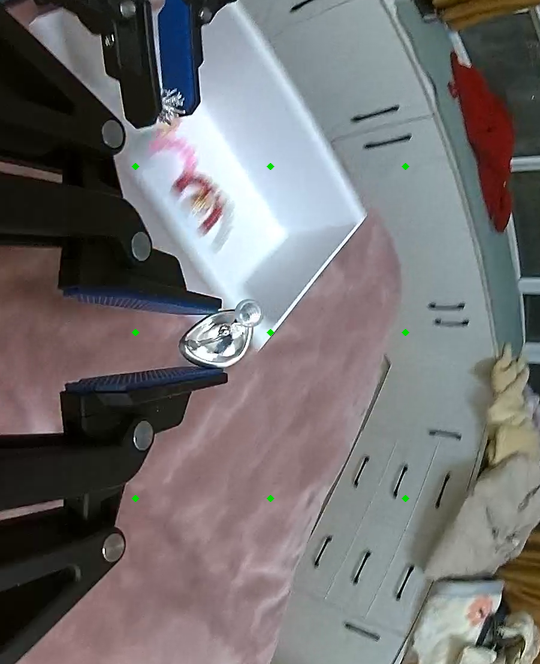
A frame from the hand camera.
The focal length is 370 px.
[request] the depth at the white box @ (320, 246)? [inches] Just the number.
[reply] 13.1
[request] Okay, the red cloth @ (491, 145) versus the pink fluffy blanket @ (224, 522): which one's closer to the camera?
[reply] pink fluffy blanket
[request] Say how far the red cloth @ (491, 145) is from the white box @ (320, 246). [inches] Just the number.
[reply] 36.7
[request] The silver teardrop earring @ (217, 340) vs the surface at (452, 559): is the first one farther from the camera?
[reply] no
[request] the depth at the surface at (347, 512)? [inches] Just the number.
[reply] 48.7
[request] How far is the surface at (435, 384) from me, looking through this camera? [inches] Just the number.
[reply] 55.3
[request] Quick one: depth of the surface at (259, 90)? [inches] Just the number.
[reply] 11.3
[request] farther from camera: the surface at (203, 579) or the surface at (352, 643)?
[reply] surface at (352, 643)
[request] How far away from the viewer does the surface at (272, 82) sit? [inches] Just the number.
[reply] 10.8
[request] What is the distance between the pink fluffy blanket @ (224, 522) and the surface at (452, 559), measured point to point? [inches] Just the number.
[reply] 37.0
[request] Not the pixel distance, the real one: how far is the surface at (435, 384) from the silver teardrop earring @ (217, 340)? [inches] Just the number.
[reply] 58.2
